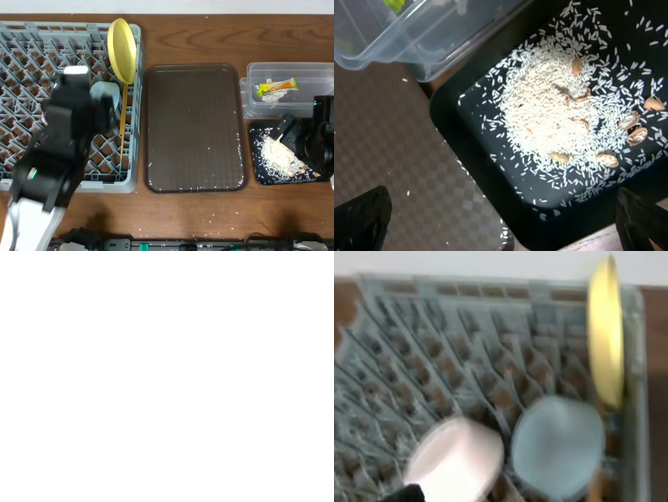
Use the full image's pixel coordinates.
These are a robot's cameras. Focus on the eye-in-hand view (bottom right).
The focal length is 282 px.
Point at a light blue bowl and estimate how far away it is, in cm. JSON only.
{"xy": [559, 446], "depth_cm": 30.5}
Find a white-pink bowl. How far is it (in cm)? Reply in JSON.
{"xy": [454, 466], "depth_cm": 27.9}
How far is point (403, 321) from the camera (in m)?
0.485
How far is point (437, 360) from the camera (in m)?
0.470
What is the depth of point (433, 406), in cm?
43.0
